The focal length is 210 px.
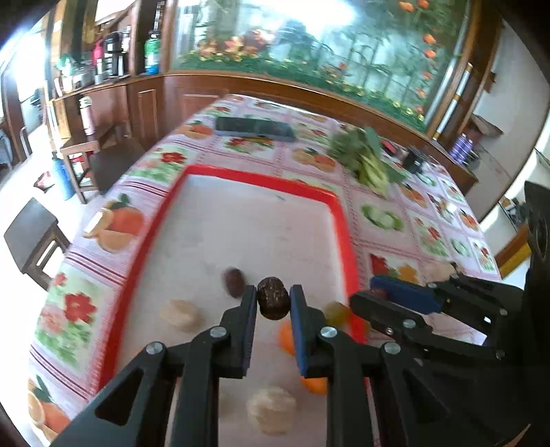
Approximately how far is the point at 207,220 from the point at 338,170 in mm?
260

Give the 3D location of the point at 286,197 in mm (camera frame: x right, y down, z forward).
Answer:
(19, -51, 273)

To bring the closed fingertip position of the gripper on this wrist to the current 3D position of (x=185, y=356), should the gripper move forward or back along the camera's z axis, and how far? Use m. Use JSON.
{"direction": "back", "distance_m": 0.064}

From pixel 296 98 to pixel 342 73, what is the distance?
346 millimetres

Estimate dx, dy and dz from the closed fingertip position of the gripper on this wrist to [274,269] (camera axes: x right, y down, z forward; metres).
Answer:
(0.003, -0.002, 0.080)

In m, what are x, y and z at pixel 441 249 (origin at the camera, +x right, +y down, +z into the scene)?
(0.313, 0.024, 0.299)

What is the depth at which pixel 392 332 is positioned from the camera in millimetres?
96

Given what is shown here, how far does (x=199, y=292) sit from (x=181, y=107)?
1333 millimetres

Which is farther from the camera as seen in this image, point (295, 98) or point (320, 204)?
point (295, 98)

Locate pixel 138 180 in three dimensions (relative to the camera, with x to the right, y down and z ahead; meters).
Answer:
(-0.181, -0.076, 0.237)

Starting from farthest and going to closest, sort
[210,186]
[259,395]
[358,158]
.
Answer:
1. [358,158]
2. [210,186]
3. [259,395]

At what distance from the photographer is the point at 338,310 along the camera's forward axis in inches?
6.95

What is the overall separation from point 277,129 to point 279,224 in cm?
26.0

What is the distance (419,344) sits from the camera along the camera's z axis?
75 mm

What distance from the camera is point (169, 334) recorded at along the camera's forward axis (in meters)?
0.147

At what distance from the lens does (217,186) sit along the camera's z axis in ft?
0.854

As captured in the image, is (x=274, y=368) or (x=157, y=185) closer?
(x=274, y=368)

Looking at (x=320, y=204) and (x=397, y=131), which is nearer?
(x=320, y=204)

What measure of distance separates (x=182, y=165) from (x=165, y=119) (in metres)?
1.211

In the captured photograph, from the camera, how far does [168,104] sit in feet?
3.387

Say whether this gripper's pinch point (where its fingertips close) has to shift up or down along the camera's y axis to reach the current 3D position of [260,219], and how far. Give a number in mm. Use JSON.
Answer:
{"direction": "up", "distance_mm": 55}

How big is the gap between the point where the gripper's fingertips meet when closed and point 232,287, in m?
0.057

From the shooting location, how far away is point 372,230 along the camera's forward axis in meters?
0.282

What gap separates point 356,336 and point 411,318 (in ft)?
0.260

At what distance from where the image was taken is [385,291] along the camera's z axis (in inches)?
5.31

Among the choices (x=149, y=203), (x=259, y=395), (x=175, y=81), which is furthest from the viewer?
(x=175, y=81)

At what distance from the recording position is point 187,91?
97.9cm
